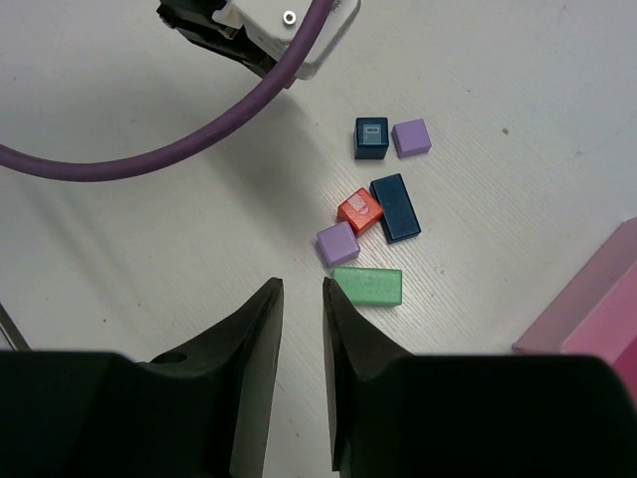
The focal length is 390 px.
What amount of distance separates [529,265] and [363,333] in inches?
12.67

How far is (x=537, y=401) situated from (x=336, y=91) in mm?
405

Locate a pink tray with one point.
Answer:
[597, 309]

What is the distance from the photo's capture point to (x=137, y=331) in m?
0.354

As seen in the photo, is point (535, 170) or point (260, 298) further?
point (535, 170)

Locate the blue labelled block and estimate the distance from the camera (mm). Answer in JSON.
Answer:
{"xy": [371, 136], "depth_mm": 355}

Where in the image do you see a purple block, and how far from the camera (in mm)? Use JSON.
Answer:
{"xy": [337, 244], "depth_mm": 336}

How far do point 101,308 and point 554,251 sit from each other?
42.5cm

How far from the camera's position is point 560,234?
36.2 centimetres

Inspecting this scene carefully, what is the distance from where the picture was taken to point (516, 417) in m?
0.031

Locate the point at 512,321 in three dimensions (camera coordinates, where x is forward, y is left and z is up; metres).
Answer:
(0.347, -0.173, -0.068)

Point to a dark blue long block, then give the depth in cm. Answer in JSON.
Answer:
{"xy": [395, 206], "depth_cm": 35.6}

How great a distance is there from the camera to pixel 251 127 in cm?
39.2

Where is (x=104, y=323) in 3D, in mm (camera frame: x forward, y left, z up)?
(356, 198, -72)

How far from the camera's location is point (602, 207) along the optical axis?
36.6 centimetres

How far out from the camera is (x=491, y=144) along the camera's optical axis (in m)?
0.382

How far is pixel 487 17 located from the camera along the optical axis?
41.2 centimetres

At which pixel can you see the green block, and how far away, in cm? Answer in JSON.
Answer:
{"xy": [368, 286], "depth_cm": 32.8}

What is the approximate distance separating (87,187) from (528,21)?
48.8cm

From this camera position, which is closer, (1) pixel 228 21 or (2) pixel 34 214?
(1) pixel 228 21

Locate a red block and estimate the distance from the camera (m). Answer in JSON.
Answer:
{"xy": [360, 209], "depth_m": 0.341}

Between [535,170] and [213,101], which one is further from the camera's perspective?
[213,101]

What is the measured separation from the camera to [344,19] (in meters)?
0.167
